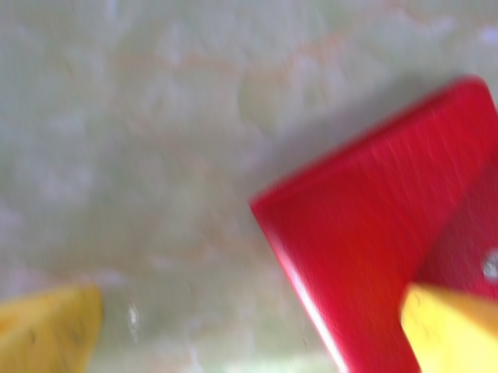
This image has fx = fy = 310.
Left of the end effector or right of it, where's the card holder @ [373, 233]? right
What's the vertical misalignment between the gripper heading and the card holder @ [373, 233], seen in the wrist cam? up by 19 mm
